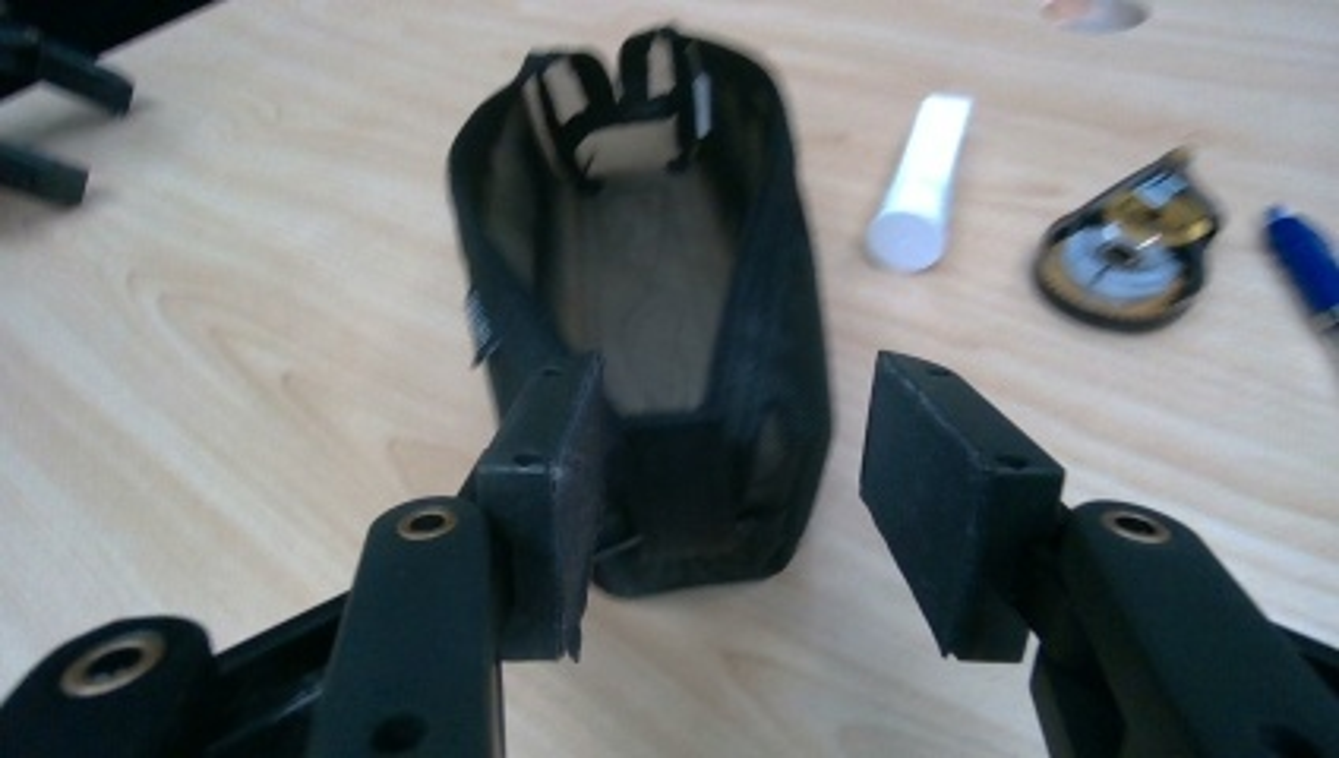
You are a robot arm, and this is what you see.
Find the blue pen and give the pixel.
column 1302, row 263
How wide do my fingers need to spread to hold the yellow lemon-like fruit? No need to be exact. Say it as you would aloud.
no yellow lemon-like fruit in view
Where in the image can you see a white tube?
column 920, row 181
